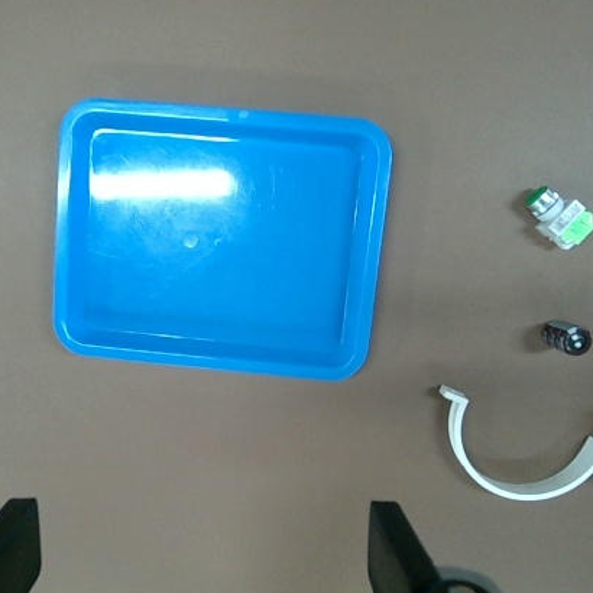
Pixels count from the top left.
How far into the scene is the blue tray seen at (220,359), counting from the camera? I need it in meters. 0.590
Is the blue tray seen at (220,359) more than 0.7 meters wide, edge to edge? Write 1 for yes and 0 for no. 0
